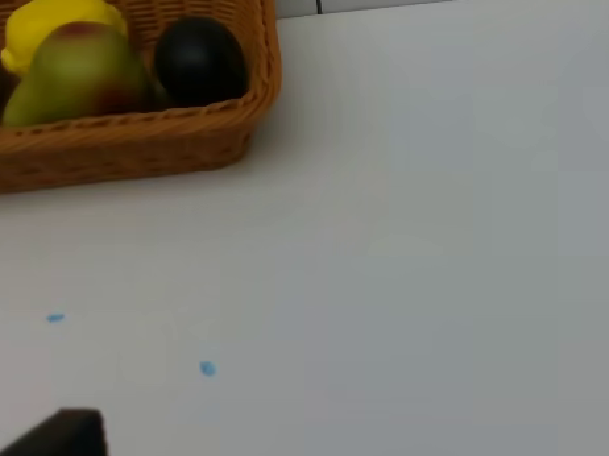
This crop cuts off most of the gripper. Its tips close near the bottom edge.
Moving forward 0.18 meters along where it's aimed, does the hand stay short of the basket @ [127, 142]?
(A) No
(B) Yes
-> B
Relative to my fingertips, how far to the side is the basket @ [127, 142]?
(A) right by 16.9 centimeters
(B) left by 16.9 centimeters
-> B
